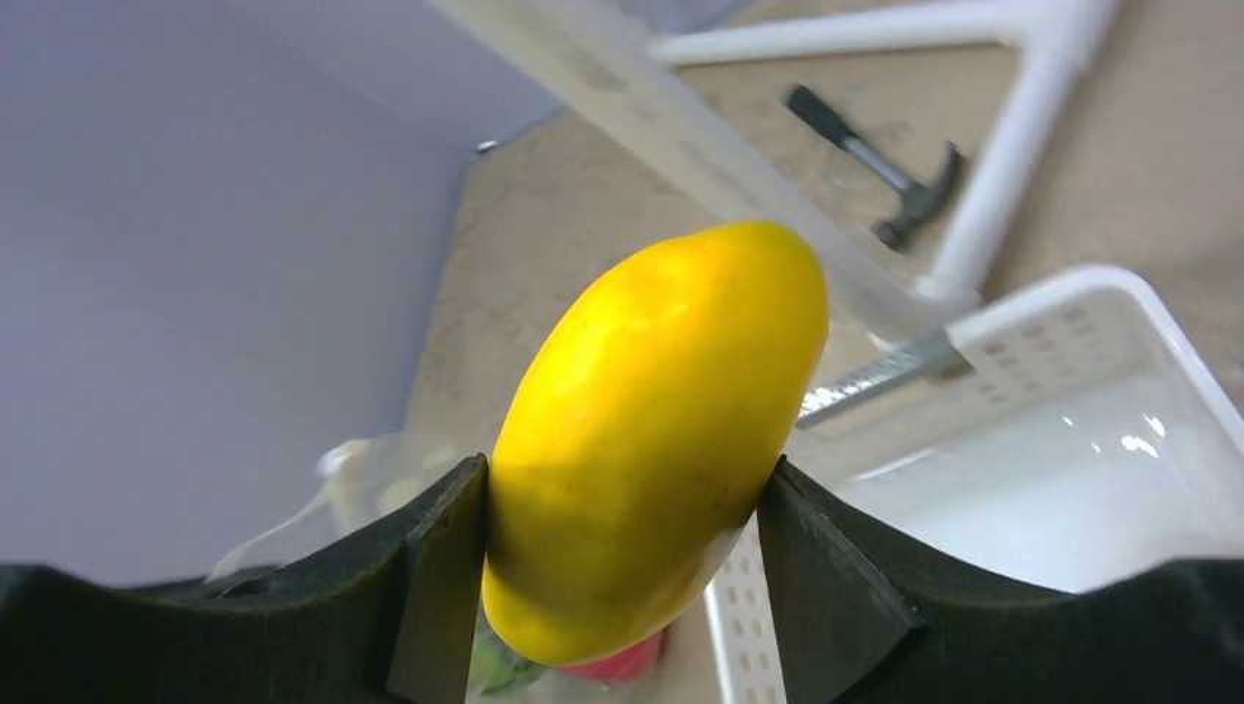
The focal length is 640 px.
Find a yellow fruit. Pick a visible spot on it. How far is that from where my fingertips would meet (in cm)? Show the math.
Where the fingertips would meet: pixel (625, 473), depth ≈ 14.8 cm
Yellow fruit: pixel (655, 409), depth ≈ 10.9 cm
Forward = object depth - fingertip depth = 10.9 - 14.8 = -3.9 cm
Right of the fingertips ≈ 0.6 cm
Down from the fingertips ≈ -1.8 cm
Straight-line distance = √(forward² + right² + down²) = √((-3.9)² + 0.6² + (-1.8)²) = 4.3 cm
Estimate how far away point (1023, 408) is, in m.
0.294
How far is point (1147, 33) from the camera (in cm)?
31.8
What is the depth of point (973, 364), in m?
0.262
